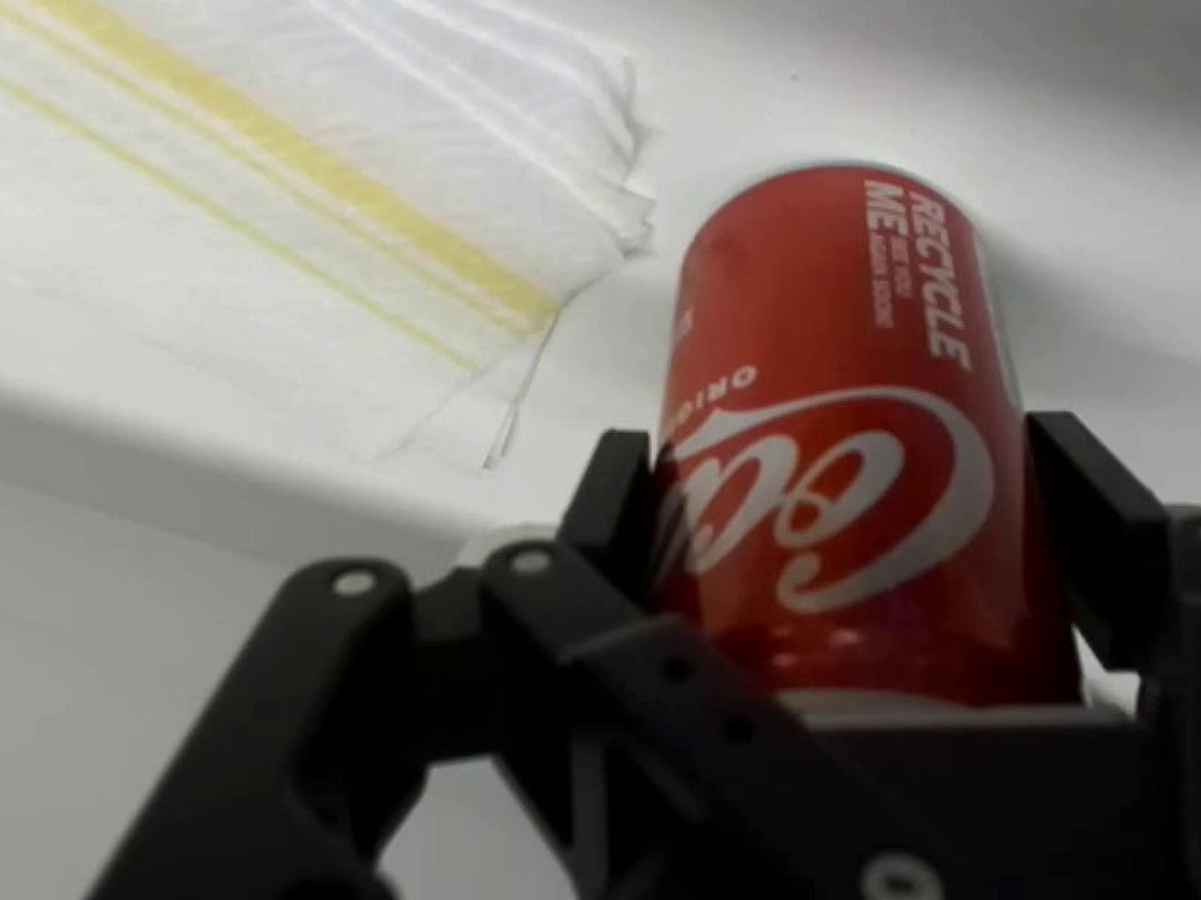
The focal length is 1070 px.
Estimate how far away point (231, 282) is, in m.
0.264
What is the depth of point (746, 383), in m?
0.152
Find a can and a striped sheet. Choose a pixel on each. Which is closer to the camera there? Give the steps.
Can: at (837, 416), depth ≈ 14.2 cm
Striped sheet: at (198, 159), depth ≈ 22.8 cm
Compare the depths: 14.2 < 22.8
Answer: can
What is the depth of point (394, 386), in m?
0.284
